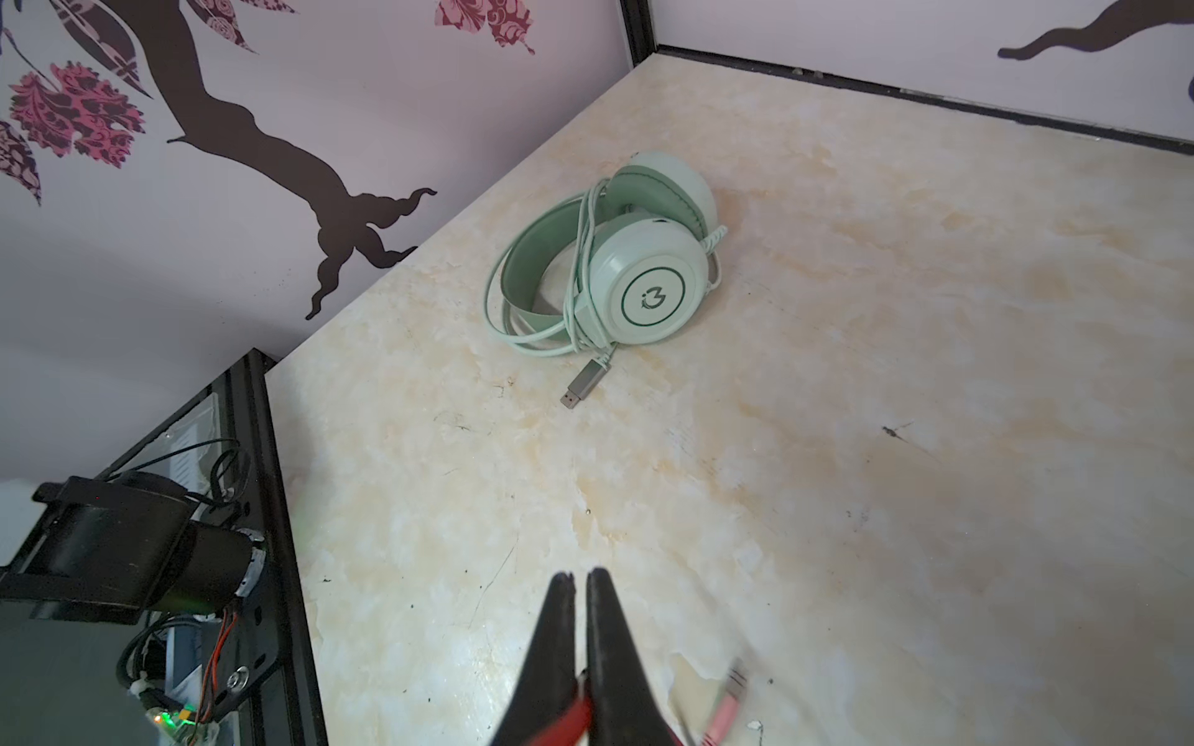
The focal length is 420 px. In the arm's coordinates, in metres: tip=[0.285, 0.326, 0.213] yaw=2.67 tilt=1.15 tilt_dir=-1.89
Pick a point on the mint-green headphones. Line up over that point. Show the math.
Mint-green headphones: pixel (644, 229)
Where the gripper would land: (686, 657)
Gap right in the image ≈ 0.021 m (measured in the arm's xy plane; from this camera angle, the point appears left of the landing spot)
Gap up in the image ≈ 0.232 m
Image right, in the arm's axes = (cos(yaw), sin(yaw)) = (cos(2.67), sin(2.67)) = (-0.891, 0.454)
Image up, in the arm's axes = (-sin(yaw), cos(yaw)) = (-0.454, -0.891)
Move = gap right × image right + gap up × image up = 0.021 × (-0.891, 0.454) + 0.232 × (-0.454, -0.891) = (-0.124, -0.197) m
Target = tip + move = (0.285, 0.326) + (-0.124, -0.197) = (0.161, 0.129) m
Length of the move = √((-0.124)² + (-0.197)²) = 0.233 m
Already lined up (within 0.02 m)? 0.233 ≥ 0.02, so no
